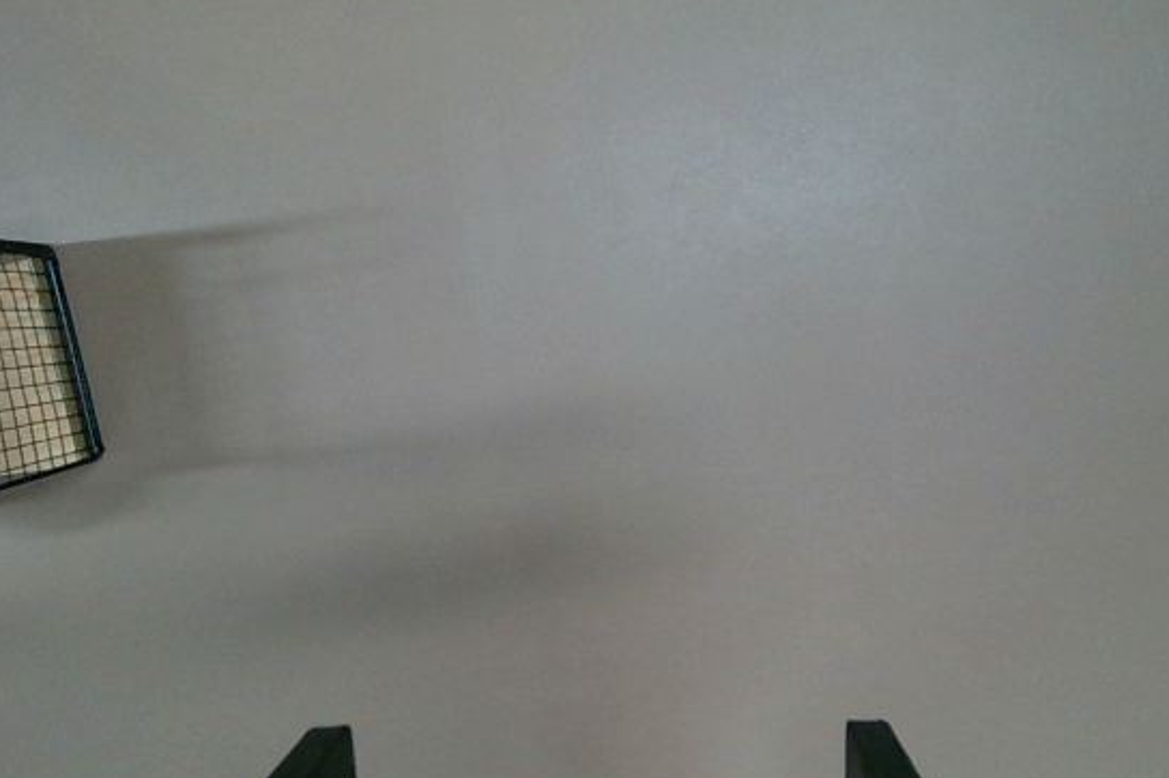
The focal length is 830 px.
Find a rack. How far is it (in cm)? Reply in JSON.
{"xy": [18, 366], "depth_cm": 58.5}
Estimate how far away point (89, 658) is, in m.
0.651
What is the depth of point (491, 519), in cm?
63.3
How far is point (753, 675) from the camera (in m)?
0.659
